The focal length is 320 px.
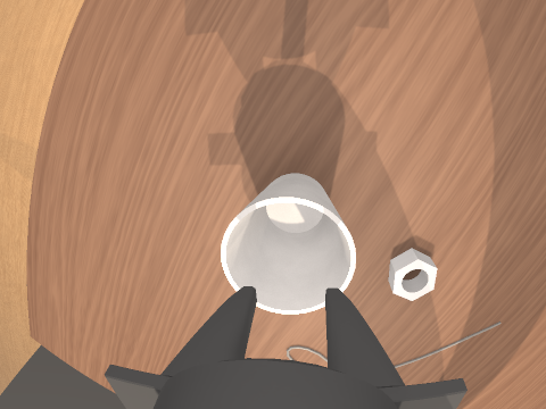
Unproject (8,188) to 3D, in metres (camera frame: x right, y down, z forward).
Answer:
(-1.391, -0.085, 1.268)

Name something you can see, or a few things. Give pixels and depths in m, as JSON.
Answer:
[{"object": "nut", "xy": [415, 283], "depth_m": 0.263}, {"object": "cup", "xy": [289, 247], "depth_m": 0.245}]

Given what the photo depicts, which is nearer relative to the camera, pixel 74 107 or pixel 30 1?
pixel 74 107

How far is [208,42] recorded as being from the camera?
0.723 ft

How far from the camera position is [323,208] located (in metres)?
0.160

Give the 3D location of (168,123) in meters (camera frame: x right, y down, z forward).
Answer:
(-0.086, -0.066, 0.246)

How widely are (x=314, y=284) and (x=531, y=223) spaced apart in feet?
0.754

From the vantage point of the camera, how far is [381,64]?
0.694 ft

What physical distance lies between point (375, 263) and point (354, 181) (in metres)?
0.079

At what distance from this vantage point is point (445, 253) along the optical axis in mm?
258

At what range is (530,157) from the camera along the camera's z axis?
0.710 feet

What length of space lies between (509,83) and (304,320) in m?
0.291

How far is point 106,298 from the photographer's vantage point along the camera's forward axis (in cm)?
32.4

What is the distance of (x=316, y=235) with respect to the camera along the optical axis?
0.245 metres

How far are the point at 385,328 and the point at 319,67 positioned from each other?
0.836 ft

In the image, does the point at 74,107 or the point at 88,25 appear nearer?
the point at 88,25

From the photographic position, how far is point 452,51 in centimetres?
19.9

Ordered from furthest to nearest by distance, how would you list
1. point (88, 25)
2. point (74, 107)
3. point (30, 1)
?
point (30, 1) → point (74, 107) → point (88, 25)
